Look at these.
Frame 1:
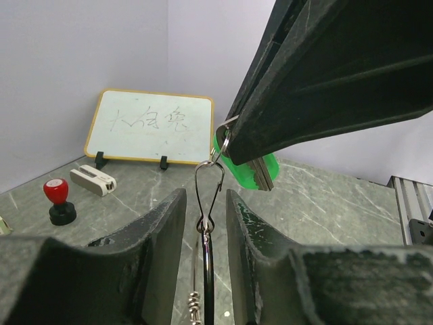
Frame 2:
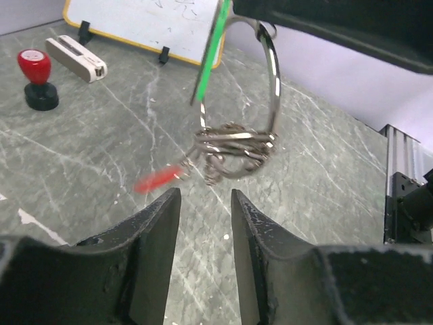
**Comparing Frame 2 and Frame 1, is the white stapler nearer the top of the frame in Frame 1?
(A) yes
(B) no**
B

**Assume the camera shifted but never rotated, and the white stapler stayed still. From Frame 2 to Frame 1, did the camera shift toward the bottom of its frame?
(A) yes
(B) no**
B

